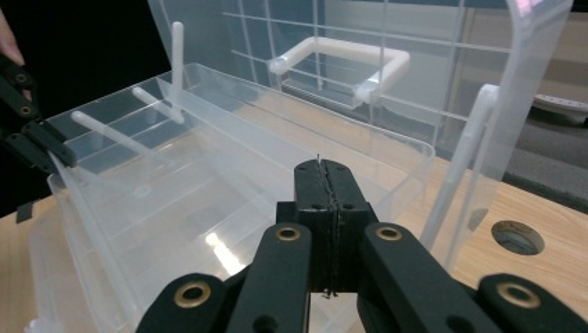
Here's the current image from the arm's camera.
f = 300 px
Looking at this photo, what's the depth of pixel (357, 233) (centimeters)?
8.7 cm
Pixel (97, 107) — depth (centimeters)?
29.6 cm
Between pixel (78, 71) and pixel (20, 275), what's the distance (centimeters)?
35.1 cm
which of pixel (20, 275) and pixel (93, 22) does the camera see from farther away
Pixel (93, 22)
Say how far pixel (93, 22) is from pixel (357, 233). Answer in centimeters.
64.2 cm
